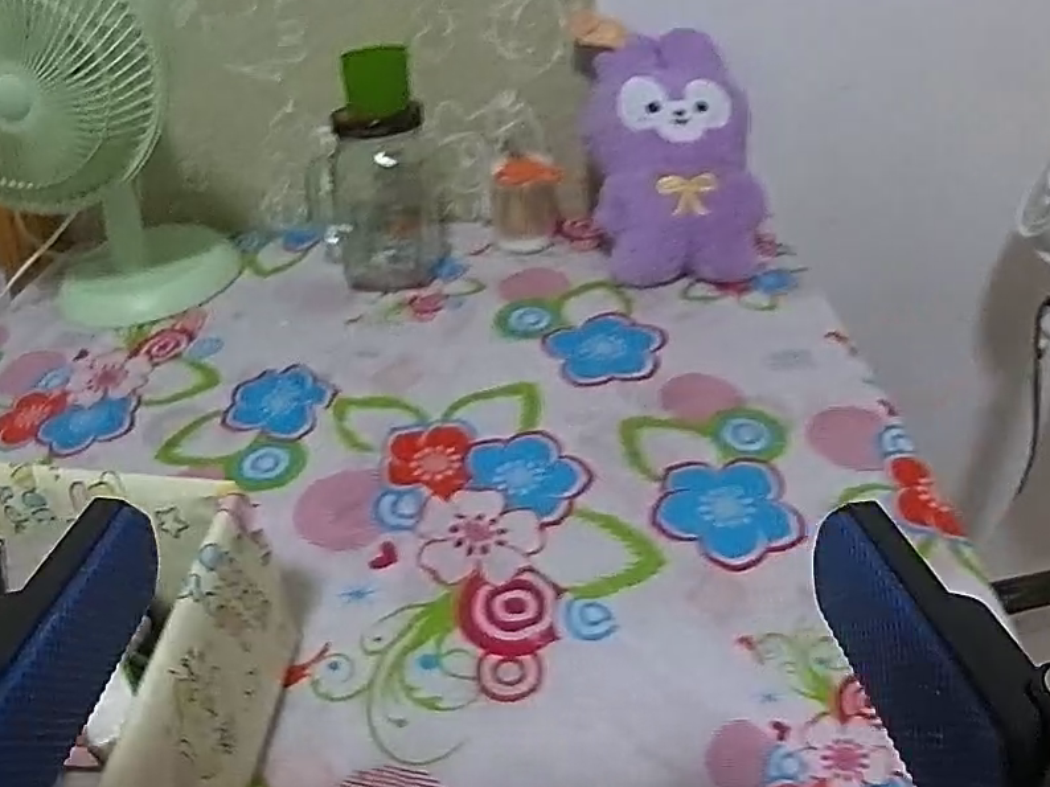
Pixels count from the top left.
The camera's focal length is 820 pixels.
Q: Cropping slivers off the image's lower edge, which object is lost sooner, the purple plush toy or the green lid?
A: The purple plush toy.
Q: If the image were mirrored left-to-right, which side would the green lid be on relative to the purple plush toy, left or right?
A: Right.
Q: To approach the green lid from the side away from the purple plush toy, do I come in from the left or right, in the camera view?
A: Left.
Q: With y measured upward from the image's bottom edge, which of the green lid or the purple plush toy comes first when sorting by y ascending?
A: The purple plush toy.
